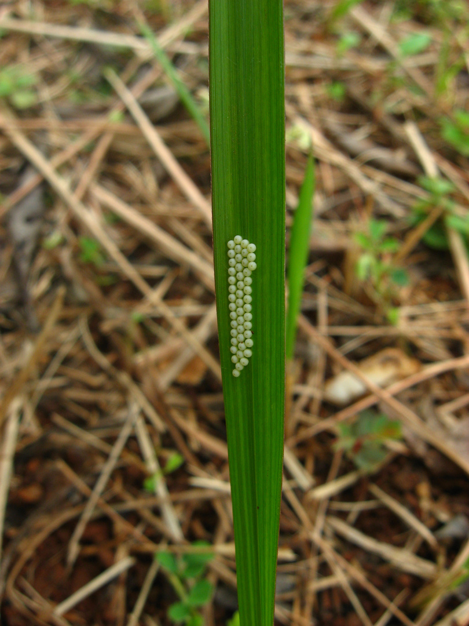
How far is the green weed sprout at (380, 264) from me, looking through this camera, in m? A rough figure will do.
0.19 meters
